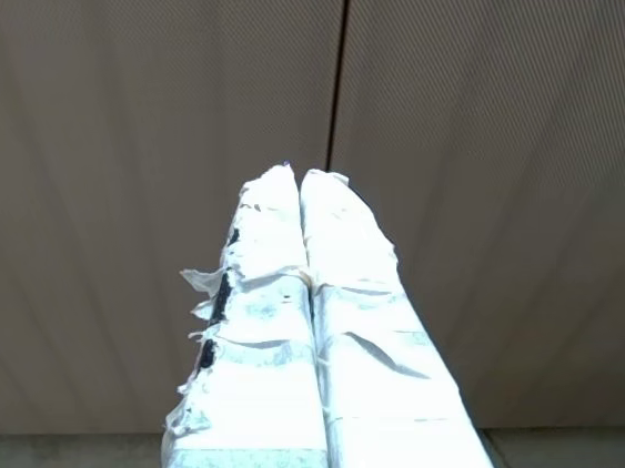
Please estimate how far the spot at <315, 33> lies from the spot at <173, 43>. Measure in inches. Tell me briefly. Approximately 2.3 in.
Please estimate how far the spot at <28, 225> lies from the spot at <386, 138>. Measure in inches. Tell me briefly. Approximately 8.1 in.
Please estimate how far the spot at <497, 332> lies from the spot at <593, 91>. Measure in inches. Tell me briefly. Approximately 9.7 in.
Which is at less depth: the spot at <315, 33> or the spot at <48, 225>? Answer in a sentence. The spot at <315, 33> is the nearer one.
